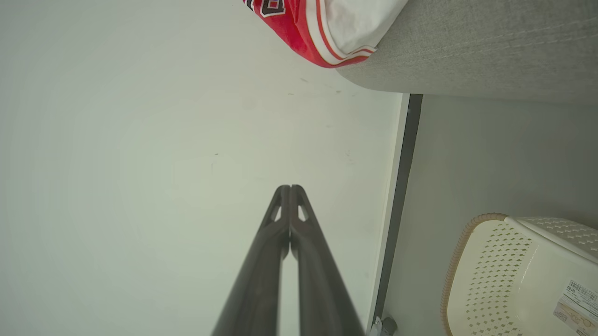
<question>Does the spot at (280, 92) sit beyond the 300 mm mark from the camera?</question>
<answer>yes</answer>
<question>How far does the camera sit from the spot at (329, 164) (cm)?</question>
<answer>It's about 69.4 cm away.</answer>
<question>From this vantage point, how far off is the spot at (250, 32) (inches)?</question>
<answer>20.8 in.</answer>
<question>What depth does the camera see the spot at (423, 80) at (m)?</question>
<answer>The depth is 0.251 m.</answer>
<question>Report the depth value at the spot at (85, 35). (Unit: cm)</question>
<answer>It's about 47.5 cm away.</answer>
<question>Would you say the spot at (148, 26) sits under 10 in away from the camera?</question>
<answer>no</answer>
